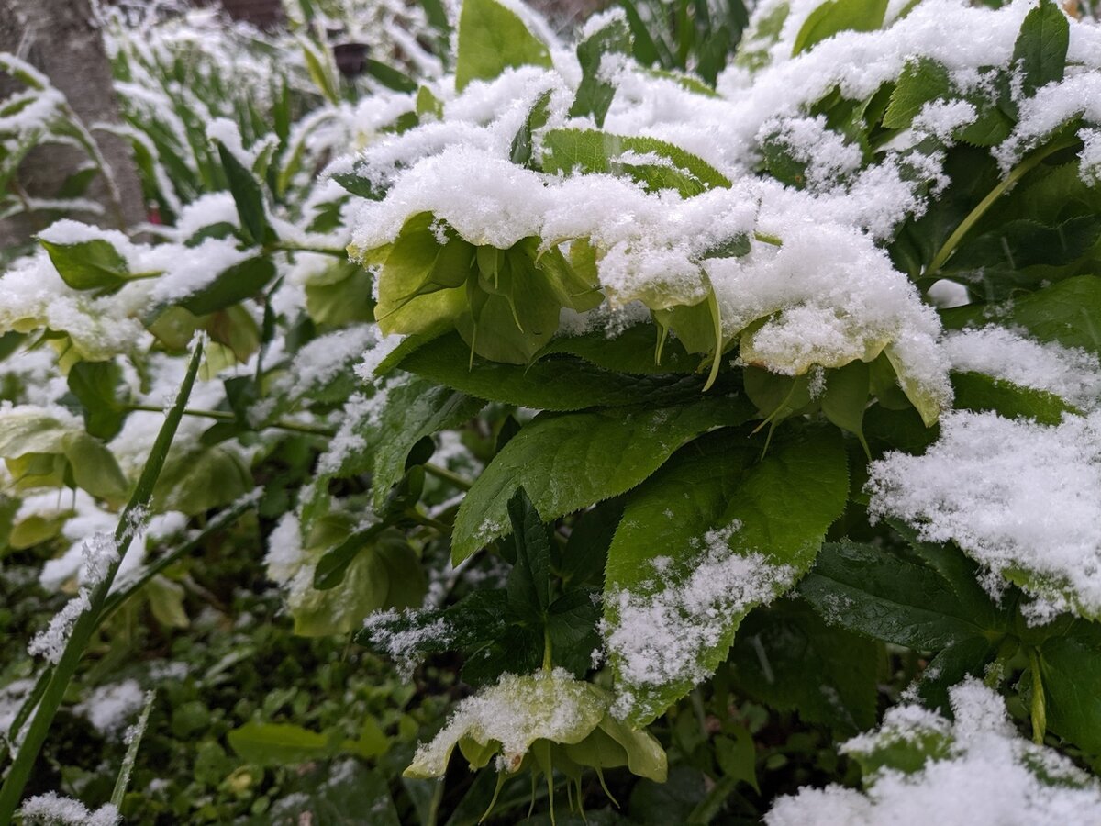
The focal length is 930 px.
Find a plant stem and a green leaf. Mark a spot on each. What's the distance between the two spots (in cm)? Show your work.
Plant stem: at (302, 428), depth: about 29.3 cm
Green leaf: at (541, 379), depth: about 20.0 cm
Gap in the image plane: about 7.8 cm
Depth gap = 29.3 - 20.0 = 9.3 cm
Distance = sqrt(gap in the image plane^2 + depth gap^2) = sqrt(7.8^2 + 9.3^2) = 12.1 cm
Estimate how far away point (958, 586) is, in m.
0.166
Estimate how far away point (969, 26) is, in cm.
21.2
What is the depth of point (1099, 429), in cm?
17.3
